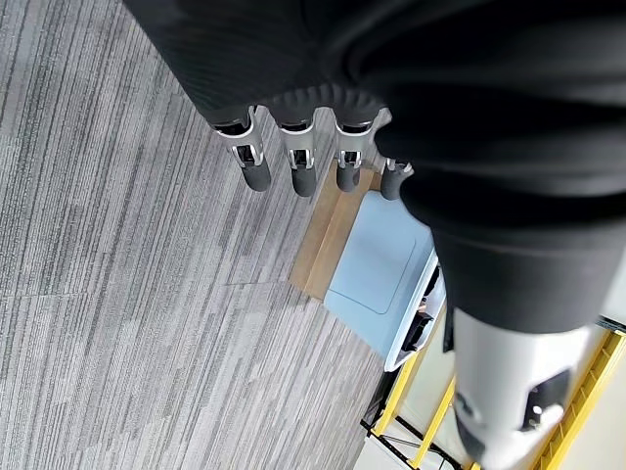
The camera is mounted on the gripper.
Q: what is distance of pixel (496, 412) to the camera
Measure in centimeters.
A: 7.3
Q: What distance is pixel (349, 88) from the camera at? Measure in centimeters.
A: 7.3
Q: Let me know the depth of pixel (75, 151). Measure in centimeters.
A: 44.9
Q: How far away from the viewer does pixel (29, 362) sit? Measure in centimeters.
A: 51.5
